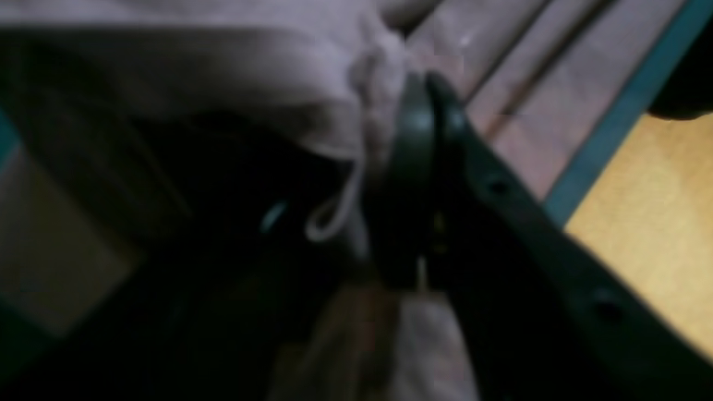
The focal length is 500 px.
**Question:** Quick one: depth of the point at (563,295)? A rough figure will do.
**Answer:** approximately 6 cm

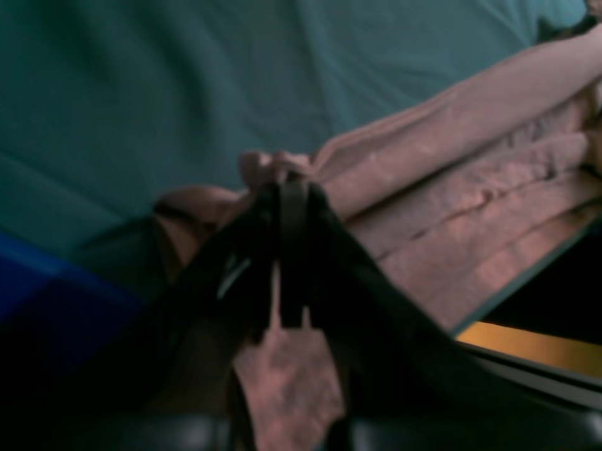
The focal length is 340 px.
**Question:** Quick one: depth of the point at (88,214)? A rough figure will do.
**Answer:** approximately 16 cm

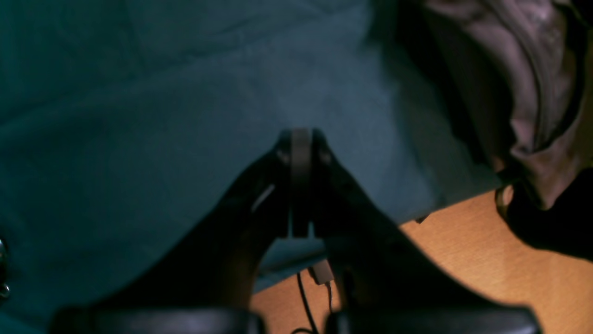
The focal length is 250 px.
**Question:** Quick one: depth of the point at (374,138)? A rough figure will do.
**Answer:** approximately 19 cm

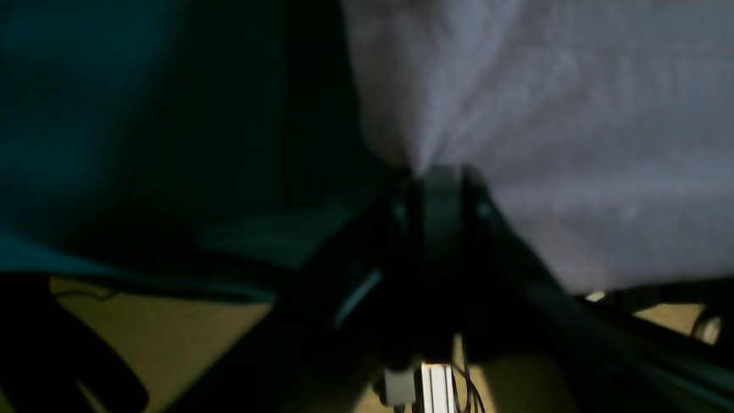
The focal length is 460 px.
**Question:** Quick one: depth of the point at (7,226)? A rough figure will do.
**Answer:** approximately 16 cm

